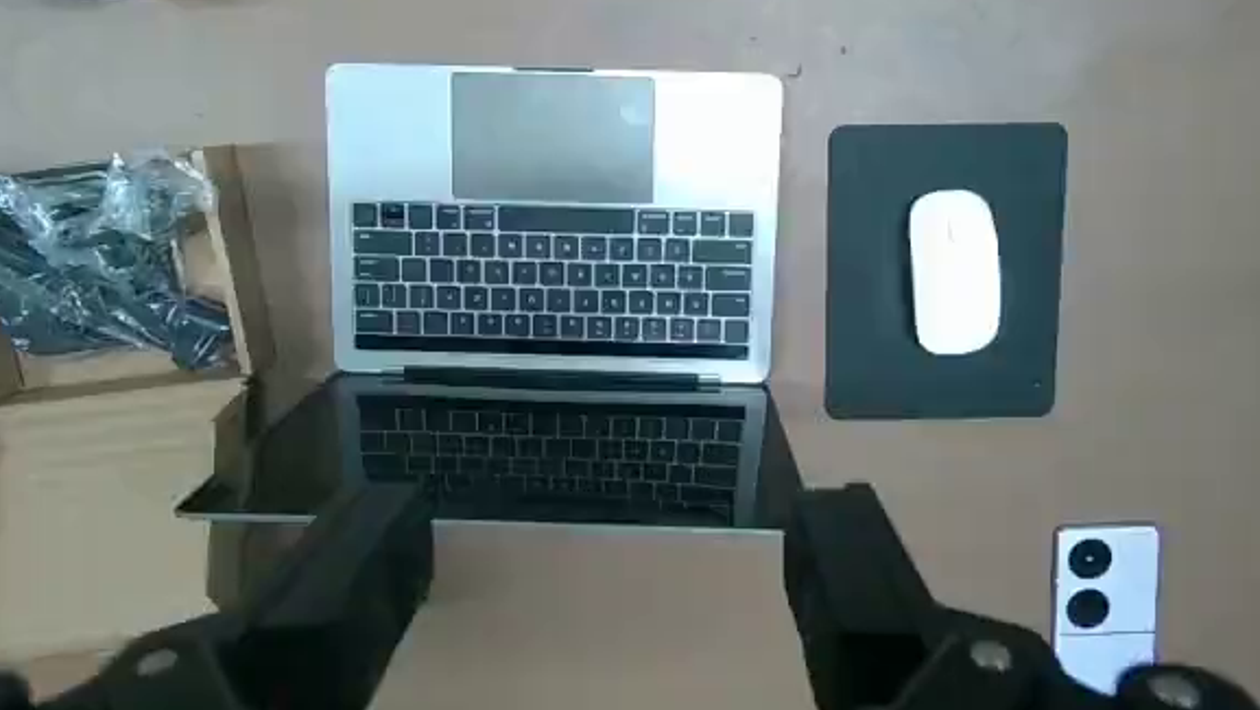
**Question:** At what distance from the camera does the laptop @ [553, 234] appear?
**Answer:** That's 57.6 centimetres.

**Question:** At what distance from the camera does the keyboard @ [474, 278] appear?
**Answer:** That's 58.1 centimetres.

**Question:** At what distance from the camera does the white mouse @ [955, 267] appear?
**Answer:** That's 55.9 centimetres.

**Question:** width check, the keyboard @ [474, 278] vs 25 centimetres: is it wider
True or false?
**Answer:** False

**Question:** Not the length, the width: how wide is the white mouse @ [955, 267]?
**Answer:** 5.6 centimetres, roughly.

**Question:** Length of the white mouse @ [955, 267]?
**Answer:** My estimate is 11.2 centimetres.

